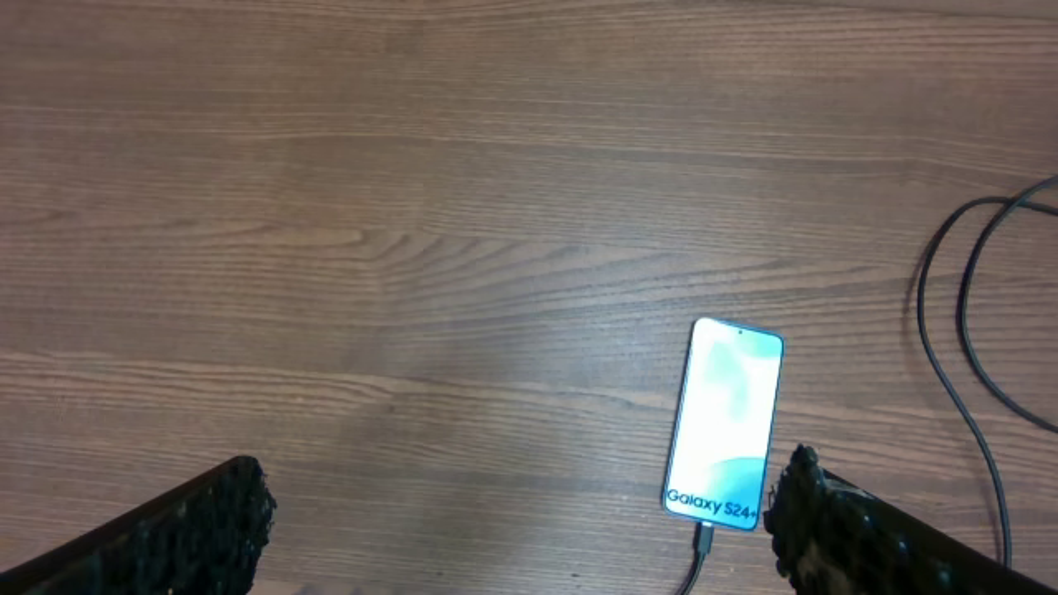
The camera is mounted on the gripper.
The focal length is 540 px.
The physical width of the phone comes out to 7.5 cm.
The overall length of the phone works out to 15.8 cm.
